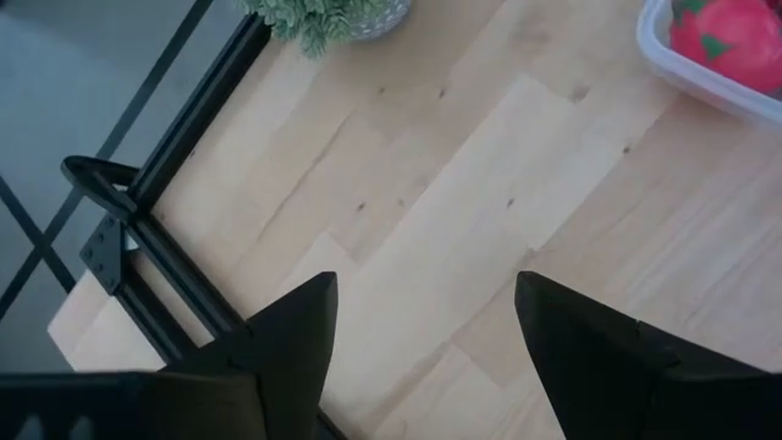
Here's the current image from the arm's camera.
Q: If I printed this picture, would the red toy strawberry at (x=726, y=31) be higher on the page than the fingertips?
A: Yes.
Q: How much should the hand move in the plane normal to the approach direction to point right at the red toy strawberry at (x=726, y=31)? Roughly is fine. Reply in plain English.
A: Jog 17 centimeters to the right and 8 centimeters up.
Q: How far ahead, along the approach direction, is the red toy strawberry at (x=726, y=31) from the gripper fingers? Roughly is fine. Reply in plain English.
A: 14 centimeters in the pointing direction.
